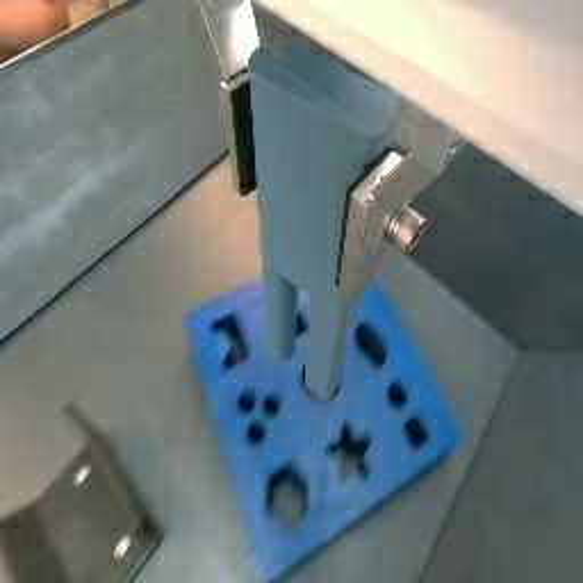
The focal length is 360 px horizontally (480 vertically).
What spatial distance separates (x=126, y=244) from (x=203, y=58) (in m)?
0.269

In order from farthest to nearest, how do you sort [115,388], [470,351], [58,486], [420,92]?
[470,351] > [115,388] > [58,486] > [420,92]

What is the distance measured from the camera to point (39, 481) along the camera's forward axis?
1.261 ft

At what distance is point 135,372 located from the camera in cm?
43.9

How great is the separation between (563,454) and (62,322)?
0.586 m

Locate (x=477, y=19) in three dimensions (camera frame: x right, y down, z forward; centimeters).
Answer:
(3.6, -3.8, 6.6)

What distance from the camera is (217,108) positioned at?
0.603 metres

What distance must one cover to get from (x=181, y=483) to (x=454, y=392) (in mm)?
331

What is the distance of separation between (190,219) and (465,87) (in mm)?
512

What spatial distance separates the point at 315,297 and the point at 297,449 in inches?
8.80

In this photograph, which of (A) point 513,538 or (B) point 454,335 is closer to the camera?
(A) point 513,538

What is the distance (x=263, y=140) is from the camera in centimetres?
12.9

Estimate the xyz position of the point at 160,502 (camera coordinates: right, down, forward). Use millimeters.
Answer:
(-133, 170, 378)

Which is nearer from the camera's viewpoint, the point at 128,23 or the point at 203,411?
the point at 203,411

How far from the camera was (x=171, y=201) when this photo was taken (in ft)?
1.837

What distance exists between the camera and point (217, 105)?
0.603 m

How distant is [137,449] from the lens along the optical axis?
40.0 cm

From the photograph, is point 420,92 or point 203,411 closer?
point 420,92

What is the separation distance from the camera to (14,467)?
38.9cm

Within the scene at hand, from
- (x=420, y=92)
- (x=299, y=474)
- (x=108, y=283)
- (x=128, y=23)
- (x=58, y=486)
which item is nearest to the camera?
(x=420, y=92)

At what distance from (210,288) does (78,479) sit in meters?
0.227

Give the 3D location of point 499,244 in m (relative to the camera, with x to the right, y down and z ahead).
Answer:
(0.254, -0.041, 0.416)

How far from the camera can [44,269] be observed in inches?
18.58
